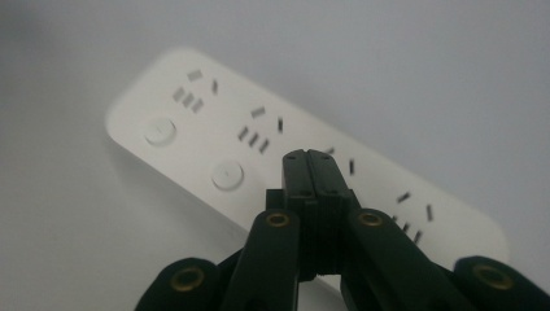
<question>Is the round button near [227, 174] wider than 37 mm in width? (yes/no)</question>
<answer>No</answer>
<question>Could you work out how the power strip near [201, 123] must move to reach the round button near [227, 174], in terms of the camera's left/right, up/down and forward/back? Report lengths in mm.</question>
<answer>15 right / 25 down / 11 back</answer>
